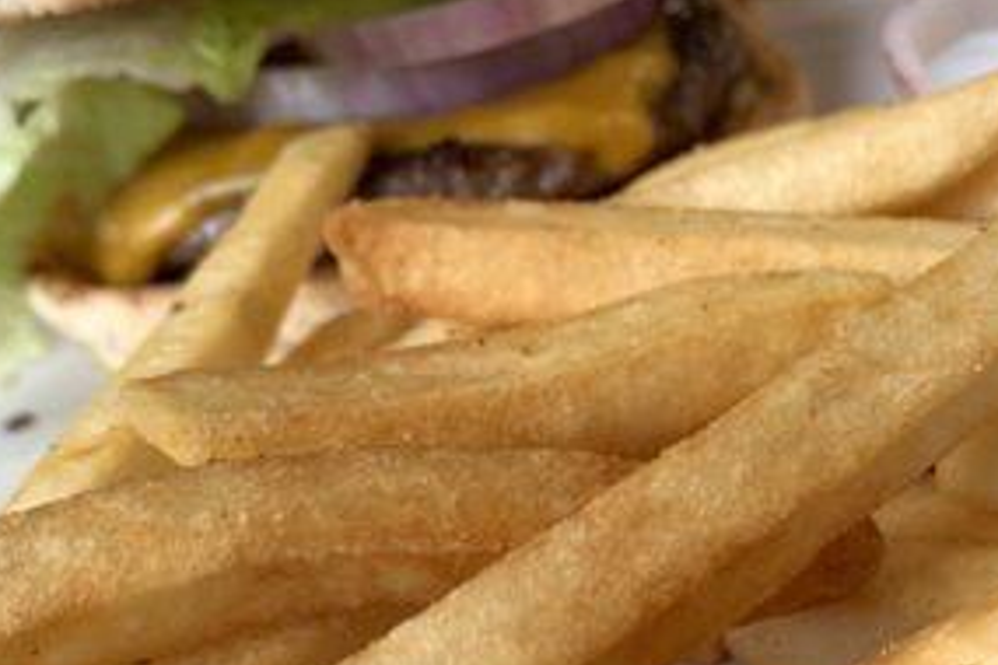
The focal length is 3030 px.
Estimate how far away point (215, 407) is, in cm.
27.4
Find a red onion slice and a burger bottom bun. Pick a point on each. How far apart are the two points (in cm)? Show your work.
Red onion slice: at (446, 75), depth ≈ 39.6 cm
Burger bottom bun: at (323, 288), depth ≈ 38.2 cm
Offset across the image ≈ 3.2 cm
Depth offset = 39.6 - 38.2 = 1.4 cm
Straight-line distance = √(offset across the image² + depth offset²) = √(3.2² + 1.4²) = 3.5 cm
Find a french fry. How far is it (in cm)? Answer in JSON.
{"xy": [719, 243], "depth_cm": 30.3}
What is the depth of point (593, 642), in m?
0.25
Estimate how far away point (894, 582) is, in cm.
28.3
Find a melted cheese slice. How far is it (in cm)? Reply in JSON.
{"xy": [502, 120], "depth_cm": 39.1}
